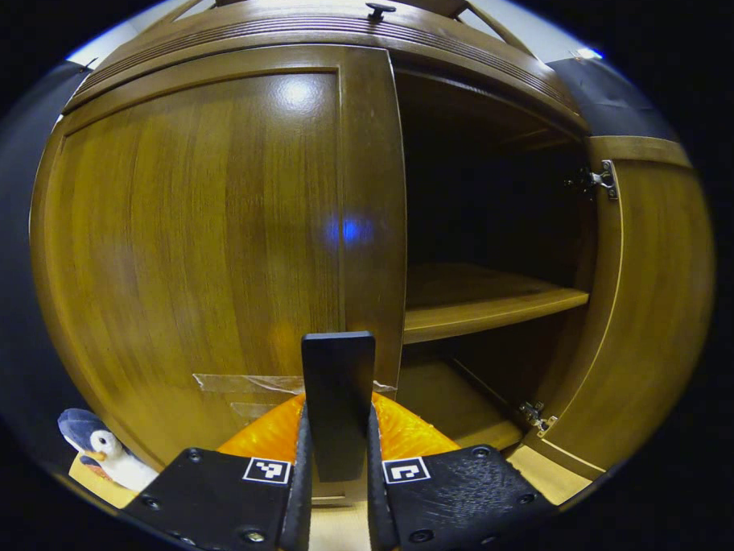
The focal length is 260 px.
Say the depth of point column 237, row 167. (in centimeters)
~10.0 centimeters
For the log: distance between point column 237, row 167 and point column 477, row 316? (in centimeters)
~17.9 centimeters
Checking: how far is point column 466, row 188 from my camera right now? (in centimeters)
~40.0 centimeters
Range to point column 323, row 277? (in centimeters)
~12.6 centimeters
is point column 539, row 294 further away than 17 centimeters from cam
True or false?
true
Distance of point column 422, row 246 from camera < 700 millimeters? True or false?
true
